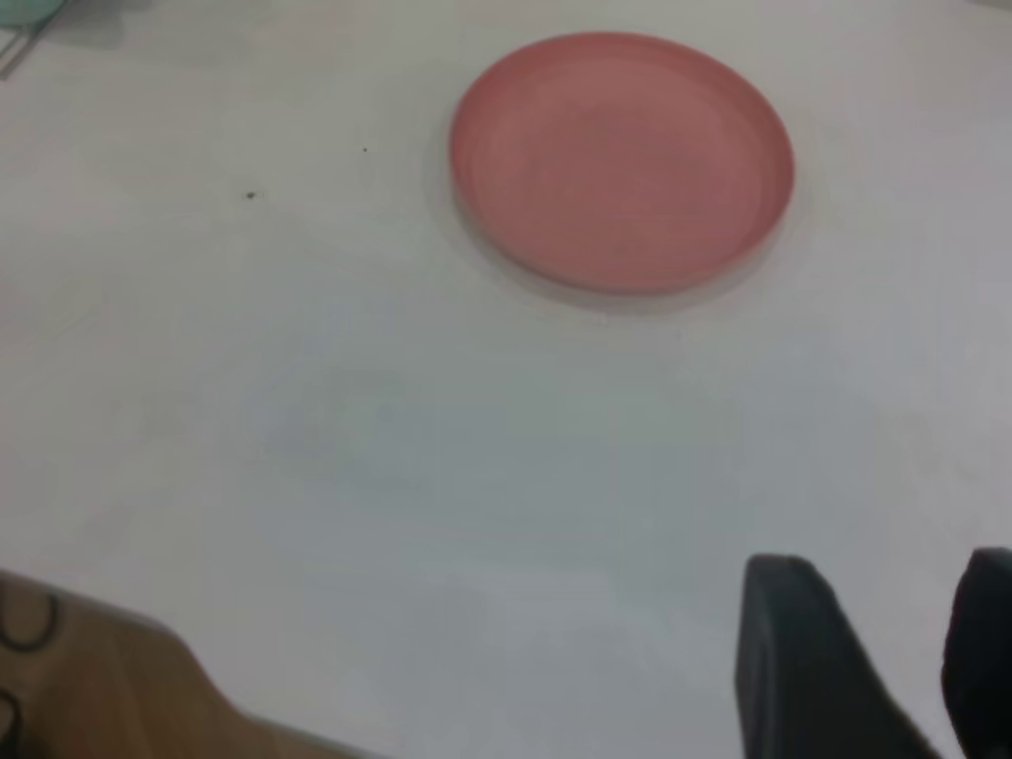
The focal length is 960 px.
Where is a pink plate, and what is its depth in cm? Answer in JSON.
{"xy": [623, 165], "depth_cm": 58.5}
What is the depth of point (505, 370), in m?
0.51
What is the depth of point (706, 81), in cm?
61.8
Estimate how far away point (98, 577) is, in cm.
44.4
